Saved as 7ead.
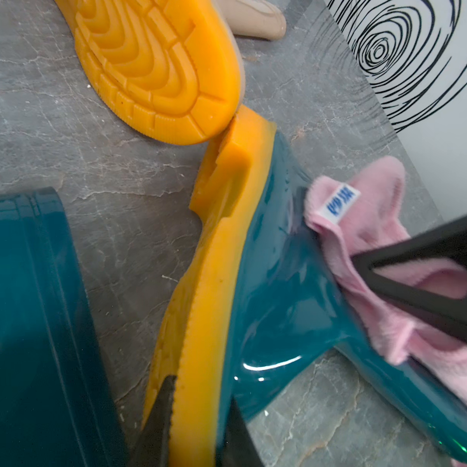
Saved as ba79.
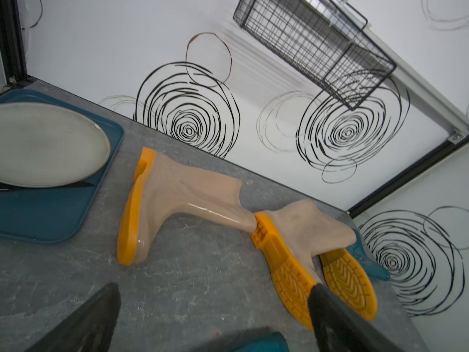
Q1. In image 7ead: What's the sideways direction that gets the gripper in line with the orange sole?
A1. left

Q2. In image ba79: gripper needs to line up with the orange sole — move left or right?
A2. left

